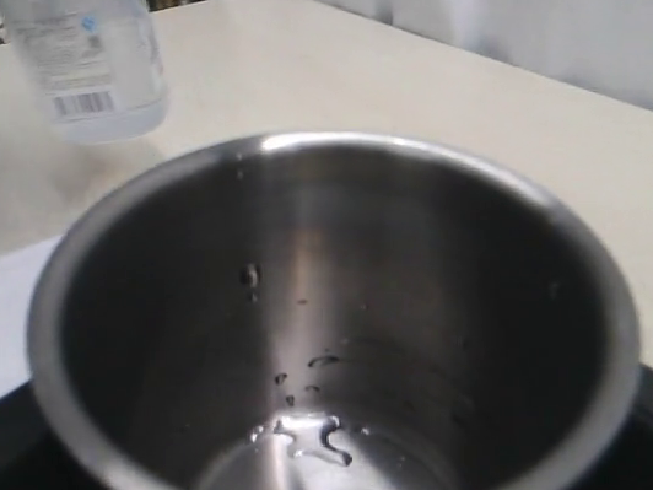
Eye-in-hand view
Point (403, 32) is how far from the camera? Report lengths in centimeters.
Depth: 59.9 centimeters.
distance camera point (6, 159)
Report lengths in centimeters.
Depth: 41.1 centimeters.
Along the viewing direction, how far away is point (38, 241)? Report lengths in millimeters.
Approximately 332 millimeters.
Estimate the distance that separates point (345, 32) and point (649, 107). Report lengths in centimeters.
Best guess: 29.3 centimeters.
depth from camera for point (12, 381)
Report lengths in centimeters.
That's 25.2 centimeters.
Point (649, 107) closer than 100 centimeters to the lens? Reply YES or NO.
YES.
